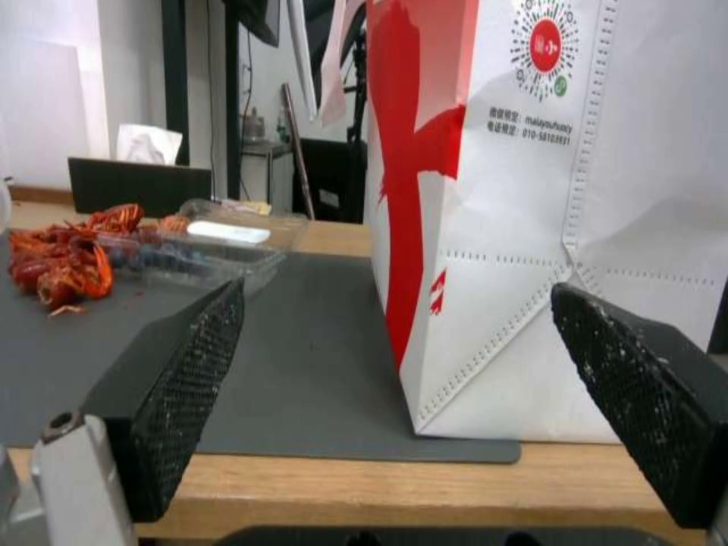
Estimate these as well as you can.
[request] What is the direct line distance between the point at (x=466, y=408) and the takeout bag near (x=546, y=227)? Roughly is fine.
[reply] 99 millimetres.
[request] Given 2000 millimetres, is the point at (x=145, y=215) nearer the camera than that?
[reply] Yes.
[request] What is the distance between the camera and the takeout bag near (x=546, y=227)? Roughly is fine.
[reply] 221 millimetres.
[request] Can you see whether the point at (x=137, y=403) or the point at (x=653, y=95) is farther from the camera?
[reply] The point at (x=653, y=95).
